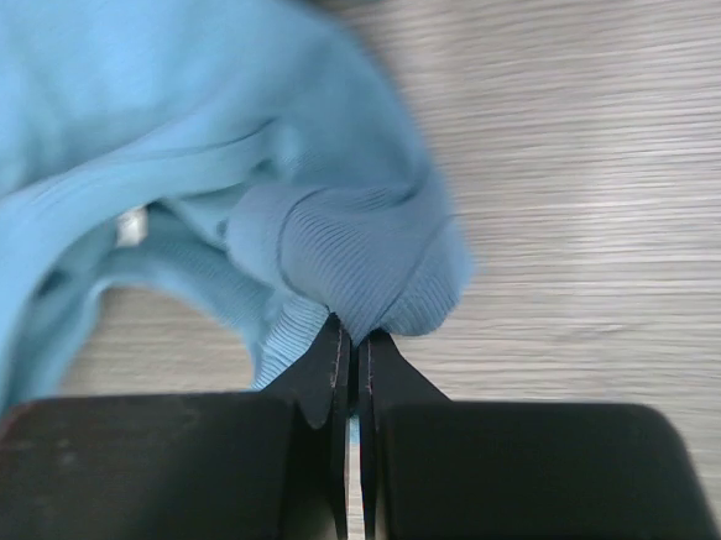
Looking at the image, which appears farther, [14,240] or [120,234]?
[120,234]

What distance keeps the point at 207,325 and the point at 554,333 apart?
0.156m

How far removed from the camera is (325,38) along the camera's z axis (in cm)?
16.9

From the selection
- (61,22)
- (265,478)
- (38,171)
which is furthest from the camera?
(38,171)

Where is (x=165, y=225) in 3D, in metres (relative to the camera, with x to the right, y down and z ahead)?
(-0.081, -0.019, 0.202)

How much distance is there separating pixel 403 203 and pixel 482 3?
75 mm

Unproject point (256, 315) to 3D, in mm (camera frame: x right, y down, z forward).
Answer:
(-43, 19, 203)

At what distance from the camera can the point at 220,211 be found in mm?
189

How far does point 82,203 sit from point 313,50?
0.100 meters

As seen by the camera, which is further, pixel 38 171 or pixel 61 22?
pixel 38 171

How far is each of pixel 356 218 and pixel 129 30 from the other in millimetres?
112

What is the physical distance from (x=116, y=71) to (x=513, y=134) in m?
0.151

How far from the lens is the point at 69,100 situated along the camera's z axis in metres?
0.191

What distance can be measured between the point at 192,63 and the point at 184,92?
0.011 metres

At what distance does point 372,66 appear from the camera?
0.174 m

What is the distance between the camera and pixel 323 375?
0.307 feet

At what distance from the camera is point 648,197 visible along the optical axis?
0.570 ft

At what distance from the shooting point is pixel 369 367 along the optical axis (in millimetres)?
98

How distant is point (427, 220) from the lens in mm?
165

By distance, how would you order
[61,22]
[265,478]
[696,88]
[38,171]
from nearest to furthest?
[265,478] → [696,88] → [61,22] → [38,171]

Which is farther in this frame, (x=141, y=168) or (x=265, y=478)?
(x=141, y=168)

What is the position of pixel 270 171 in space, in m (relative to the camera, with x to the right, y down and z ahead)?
(-0.035, -0.038, 0.189)

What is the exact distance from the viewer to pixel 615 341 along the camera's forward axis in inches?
7.55
